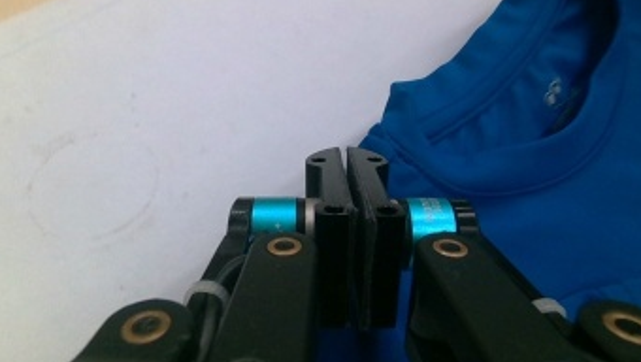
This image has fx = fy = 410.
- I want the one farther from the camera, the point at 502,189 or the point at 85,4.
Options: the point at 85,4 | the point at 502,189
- the point at 85,4
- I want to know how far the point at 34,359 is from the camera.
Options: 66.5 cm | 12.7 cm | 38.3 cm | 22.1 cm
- 12.7 cm
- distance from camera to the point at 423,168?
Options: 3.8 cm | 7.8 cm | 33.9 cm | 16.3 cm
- 16.3 cm
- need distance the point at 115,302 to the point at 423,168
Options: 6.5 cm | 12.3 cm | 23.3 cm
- 12.3 cm
